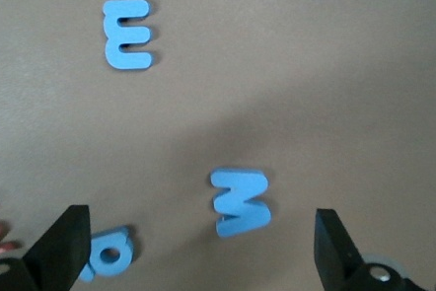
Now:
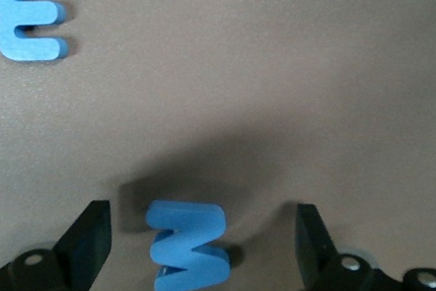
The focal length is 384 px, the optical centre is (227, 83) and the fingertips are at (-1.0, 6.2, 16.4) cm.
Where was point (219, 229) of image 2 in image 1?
[263, 187]
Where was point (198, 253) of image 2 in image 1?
[248, 204]
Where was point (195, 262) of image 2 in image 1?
[246, 211]
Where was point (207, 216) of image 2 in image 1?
[254, 178]
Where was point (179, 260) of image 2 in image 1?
[234, 210]
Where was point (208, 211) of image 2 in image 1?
[255, 174]
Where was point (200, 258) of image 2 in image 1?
[249, 208]
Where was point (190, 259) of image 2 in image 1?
[242, 209]
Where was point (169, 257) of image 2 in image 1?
[227, 208]
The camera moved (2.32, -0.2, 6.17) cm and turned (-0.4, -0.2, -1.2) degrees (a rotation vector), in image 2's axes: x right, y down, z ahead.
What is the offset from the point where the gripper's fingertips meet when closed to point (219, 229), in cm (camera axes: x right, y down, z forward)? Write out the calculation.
Match in image 1: (263, 187)
Lens distortion: small
Corrected for the turn = (263, 187) rotated by (0.4, 0.2, 1.2) degrees = (262, 185)
Shift in y = 185 − 229 = -44 px
Pixels from centre = 185 − 83 = 102 px
Depth = (focal length × move down − pixels from centre × move ahead) / shift = (384 × (-0.2) − 102 × 6.17) / (-44) = (-76.8 − 629.34) / (-44) = -706.14 / (-44) = 16.0 cm
Right of the camera = (x − centre x) × depth / focal length = (219 − 227) × 16.0 / 384 = -0.3 cm
Down from the camera = (y − centre y) × depth / focal length = (229 − 83) × 16.0 / 384 = 6.1 cm
Offset = (right, down, depth) − fingertips = (-0.3, 6.1, 16.0) − (-1.0, 6.2, 16.4) = (0.7, -0.1, -0.4) cm
Would the fingertips close on that exact spot? yes
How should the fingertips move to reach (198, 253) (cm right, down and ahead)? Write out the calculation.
Match in image 1: (248, 204)
Lens distortion: small
Corrected for the turn = (248, 204) rotated by (0.4, 0.2, 1.2) degrees = (247, 202)
Shift in y = 202 − 253 = -51 px
Pixels from centre = 202 − 83 = 119 px
Depth = (focal length × move down − pixels from centre × move ahead) / shift = (384 × (-0.2) − 119 × 6.17) / (-51) = (-76.8 − 734.23) / (-51) = -811.03 / (-51) = 15.9 cm
Right of the camera = (x − centre x) × depth / focal length = (198 − 227) × 15.9 / 384 = -1.2 cm
Down from the camera = (y − centre y) × depth / focal length = (253 − 83) × 15.9 / 384 = 7.0 cm
Offset = (right, down, depth) − fingertips = (-1.2, 7.0, 15.9) − (-1.0, 6.2, 16.4) = (-0.2, 0.8, -0.5) cm
Would the fingertips close on that exact spot? yes
